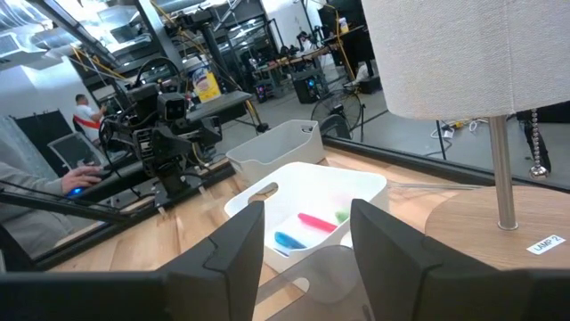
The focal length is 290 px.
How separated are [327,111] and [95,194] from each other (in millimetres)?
2269

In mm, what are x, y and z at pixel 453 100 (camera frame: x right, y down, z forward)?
(106, -38, 177)

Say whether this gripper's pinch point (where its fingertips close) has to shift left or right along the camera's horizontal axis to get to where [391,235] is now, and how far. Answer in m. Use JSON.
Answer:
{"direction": "right", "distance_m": 0.018}

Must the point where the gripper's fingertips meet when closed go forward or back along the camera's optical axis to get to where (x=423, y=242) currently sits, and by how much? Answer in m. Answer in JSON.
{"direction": "back", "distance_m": 0.038}

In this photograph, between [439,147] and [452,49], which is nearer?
[452,49]

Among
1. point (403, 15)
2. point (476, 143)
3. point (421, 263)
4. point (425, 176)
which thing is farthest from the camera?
point (476, 143)

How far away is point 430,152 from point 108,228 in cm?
225.0

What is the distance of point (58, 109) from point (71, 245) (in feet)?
15.83

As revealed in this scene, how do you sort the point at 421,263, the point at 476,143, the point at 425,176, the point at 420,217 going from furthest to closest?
the point at 476,143
the point at 425,176
the point at 420,217
the point at 421,263

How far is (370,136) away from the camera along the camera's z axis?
299.5 cm

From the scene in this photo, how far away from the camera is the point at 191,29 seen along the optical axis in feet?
4.13

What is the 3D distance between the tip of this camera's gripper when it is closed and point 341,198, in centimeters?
31.1

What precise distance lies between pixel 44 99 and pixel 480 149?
554.9 centimetres

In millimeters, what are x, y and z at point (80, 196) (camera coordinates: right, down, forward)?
(-691, 118, 980)

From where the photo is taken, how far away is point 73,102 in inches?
175.06

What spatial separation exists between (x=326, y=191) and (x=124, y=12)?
5259 mm

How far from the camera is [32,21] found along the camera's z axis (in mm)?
4026

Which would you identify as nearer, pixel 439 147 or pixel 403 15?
pixel 403 15

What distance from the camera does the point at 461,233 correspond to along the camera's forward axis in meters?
0.28

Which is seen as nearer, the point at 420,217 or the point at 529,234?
the point at 529,234

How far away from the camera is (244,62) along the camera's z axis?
16.704 ft

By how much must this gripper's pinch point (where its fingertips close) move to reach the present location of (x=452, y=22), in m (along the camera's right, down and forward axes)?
(0.085, -0.096, 0.050)

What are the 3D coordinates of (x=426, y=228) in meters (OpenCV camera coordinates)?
(0.153, 0.070, 0.304)

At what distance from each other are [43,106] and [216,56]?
4.41 m

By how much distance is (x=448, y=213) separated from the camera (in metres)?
0.31

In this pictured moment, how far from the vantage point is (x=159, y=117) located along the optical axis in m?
0.59

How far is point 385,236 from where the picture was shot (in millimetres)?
77
